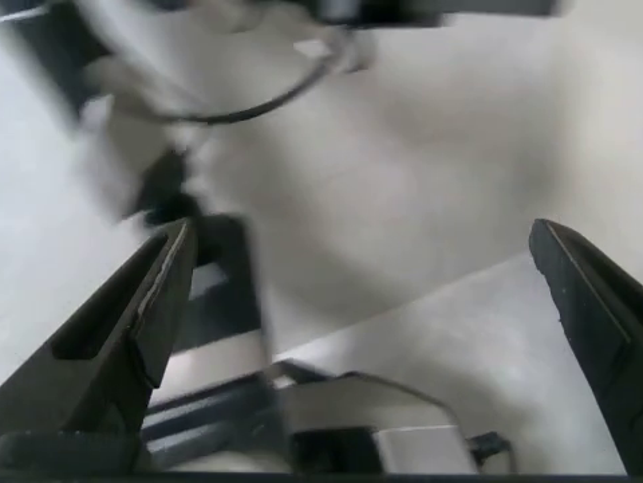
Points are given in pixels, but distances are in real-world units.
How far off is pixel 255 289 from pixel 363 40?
375mm

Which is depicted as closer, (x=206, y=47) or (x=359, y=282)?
(x=206, y=47)

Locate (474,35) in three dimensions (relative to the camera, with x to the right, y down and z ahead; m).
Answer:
(0.218, -0.294, 0.615)

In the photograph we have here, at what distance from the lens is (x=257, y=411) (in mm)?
423

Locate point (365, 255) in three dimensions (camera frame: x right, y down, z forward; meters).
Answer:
(0.086, 0.028, 0.865)

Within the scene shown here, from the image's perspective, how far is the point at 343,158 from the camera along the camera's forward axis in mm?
721

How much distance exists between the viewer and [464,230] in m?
0.864

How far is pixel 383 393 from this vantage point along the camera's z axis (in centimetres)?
62.6

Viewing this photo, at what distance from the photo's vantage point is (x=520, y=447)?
71.3cm

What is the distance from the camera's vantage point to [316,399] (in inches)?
25.71

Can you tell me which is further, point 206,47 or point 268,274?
point 268,274

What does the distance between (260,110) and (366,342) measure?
20.95 inches

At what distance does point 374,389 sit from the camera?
63.7cm

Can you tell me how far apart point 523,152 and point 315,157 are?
0.350 m

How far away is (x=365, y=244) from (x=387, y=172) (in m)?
0.161

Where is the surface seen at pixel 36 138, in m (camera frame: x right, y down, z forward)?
(-0.359, -0.130, 0.559)

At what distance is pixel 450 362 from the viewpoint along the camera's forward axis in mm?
836

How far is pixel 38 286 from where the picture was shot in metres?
0.695

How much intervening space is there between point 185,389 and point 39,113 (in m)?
0.385

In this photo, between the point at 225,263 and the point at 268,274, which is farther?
the point at 268,274

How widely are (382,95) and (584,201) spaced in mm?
332
